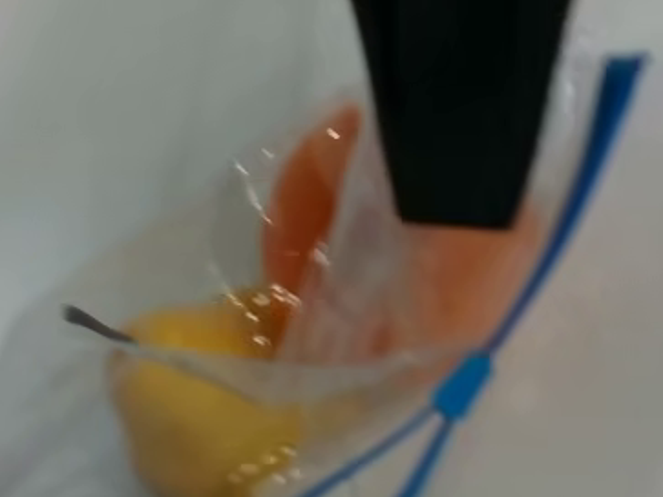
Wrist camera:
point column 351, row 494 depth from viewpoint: 36.5 cm
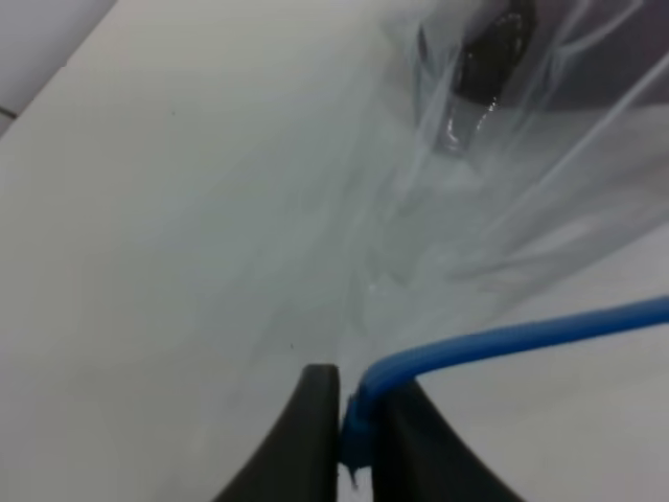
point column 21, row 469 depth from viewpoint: 27.4 cm
